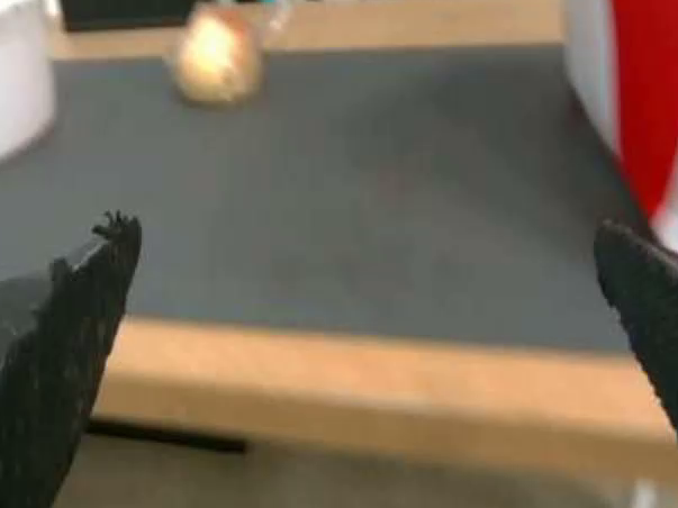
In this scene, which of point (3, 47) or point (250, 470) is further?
point (250, 470)

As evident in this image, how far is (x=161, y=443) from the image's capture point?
1324 mm

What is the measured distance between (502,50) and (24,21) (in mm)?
450

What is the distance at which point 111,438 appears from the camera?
1.351 metres

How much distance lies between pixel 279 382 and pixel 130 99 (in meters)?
0.385

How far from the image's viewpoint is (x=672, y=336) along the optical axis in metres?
0.100

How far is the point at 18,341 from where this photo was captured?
8.0cm

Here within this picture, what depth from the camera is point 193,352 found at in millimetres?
286

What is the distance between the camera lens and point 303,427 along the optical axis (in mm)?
277

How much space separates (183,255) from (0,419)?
0.275m

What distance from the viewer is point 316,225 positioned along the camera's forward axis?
1.177 ft

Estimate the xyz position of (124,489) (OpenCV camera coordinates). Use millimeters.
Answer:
(-487, 400, 1243)

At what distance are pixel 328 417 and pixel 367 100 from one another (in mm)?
290

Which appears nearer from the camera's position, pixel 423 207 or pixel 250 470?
pixel 423 207

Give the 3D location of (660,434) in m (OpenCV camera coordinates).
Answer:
(0.137, 0.058, 0.237)

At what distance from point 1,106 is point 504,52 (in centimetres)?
46.9

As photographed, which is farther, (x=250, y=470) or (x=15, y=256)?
(x=250, y=470)

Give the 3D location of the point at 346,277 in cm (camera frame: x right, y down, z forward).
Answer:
(0.5, 1.0, 31.8)

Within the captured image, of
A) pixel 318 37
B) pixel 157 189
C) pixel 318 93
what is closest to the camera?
pixel 157 189

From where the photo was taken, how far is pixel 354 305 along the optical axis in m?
0.302

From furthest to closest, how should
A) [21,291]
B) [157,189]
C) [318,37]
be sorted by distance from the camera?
[318,37], [157,189], [21,291]

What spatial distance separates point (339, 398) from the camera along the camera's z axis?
0.264 metres

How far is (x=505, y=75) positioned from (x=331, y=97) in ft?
0.542
